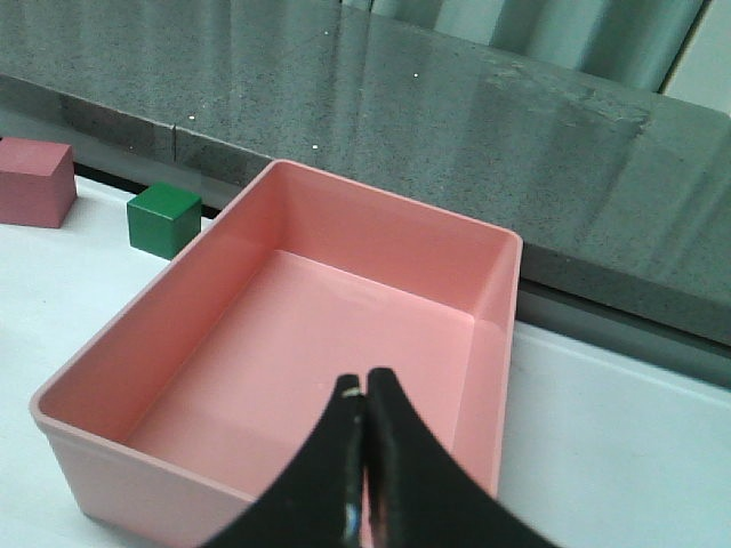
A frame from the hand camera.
[INFO] lens-to-point at (375, 322) distance (centimetres): 51
[INFO] camera-to-point at (639, 59) distance (centimetres): 91
[INFO] lens-to-point at (298, 330) distance (centimetres): 48
[INFO] depth at the point at (13, 240) (centimetres): 52
[INFO] the point at (235, 208) distance to camera (centimetres): 45
[INFO] the point at (13, 240) distance from the point at (61, 233) (centimetres): 4
[INFO] the point at (161, 319) distance from viewpoint (centimetres): 38
